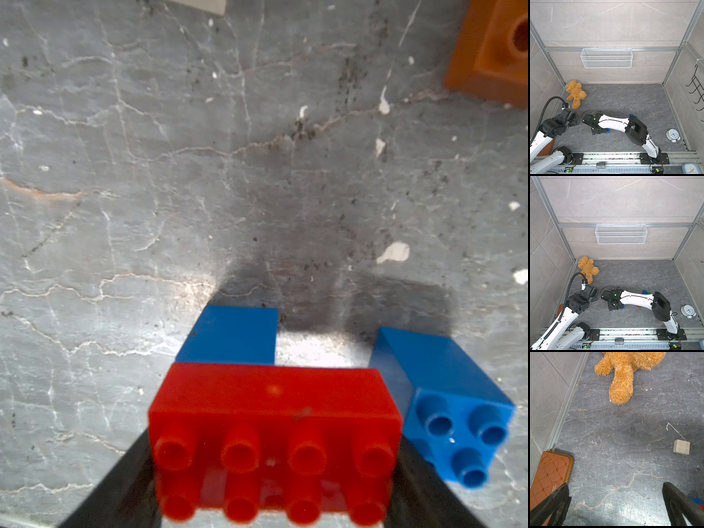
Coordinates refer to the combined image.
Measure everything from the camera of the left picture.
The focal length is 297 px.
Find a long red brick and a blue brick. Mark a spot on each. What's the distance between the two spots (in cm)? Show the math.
Long red brick: at (276, 435), depth ≈ 7.6 cm
Blue brick: at (234, 336), depth ≈ 10.8 cm
Offset across the image ≈ 2.2 cm
Depth offset = 10.8 − 7.6 = 3.2 cm
Straight-line distance = √(offset across the image² + depth offset²) = √(2.2² + 3.2²) = 3.9 cm
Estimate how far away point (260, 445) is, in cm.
7.6
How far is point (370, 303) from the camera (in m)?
0.124
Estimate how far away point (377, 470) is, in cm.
7.4
